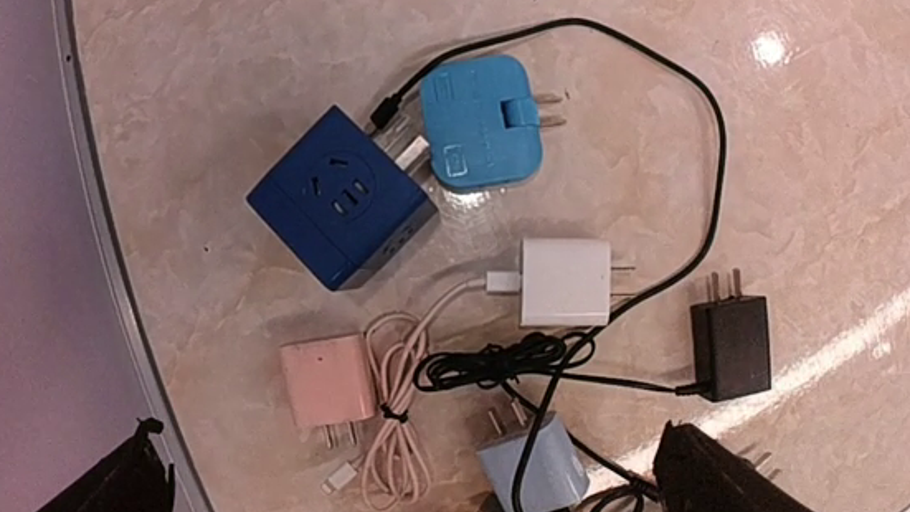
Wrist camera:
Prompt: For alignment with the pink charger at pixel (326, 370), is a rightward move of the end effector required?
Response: No

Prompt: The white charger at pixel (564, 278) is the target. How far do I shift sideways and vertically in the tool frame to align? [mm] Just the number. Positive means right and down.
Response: [74, 68]

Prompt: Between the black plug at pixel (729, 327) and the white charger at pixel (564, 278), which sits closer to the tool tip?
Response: white charger

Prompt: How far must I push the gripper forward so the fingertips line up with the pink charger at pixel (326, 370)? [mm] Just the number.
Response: 139

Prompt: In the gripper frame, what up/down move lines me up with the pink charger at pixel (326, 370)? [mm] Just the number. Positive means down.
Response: 112

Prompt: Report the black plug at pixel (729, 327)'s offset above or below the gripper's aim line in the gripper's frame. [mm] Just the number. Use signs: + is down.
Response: 86

